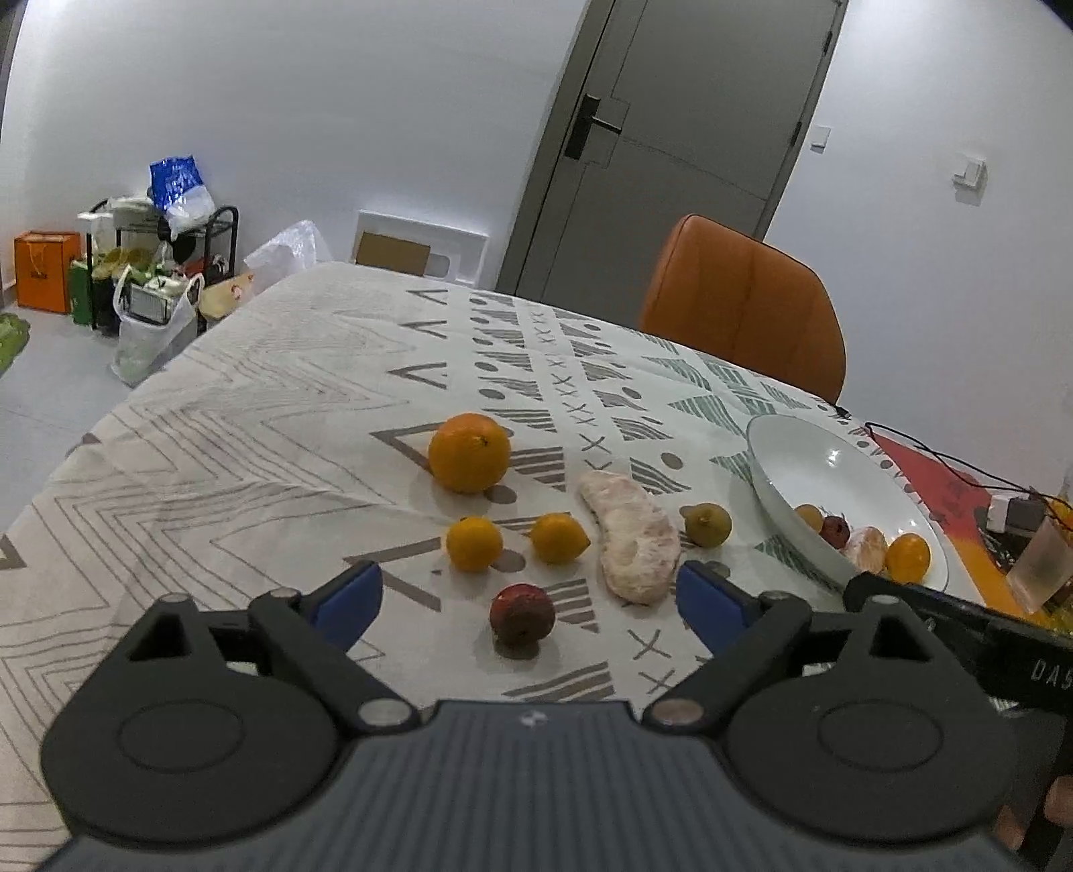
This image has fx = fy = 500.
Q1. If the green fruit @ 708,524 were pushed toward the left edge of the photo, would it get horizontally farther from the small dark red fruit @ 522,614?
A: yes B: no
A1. B

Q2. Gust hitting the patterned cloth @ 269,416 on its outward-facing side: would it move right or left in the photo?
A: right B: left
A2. A

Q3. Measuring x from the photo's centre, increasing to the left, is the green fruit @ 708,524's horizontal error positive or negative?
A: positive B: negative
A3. B

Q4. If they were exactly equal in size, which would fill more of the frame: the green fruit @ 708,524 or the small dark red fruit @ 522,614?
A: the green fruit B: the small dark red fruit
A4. B

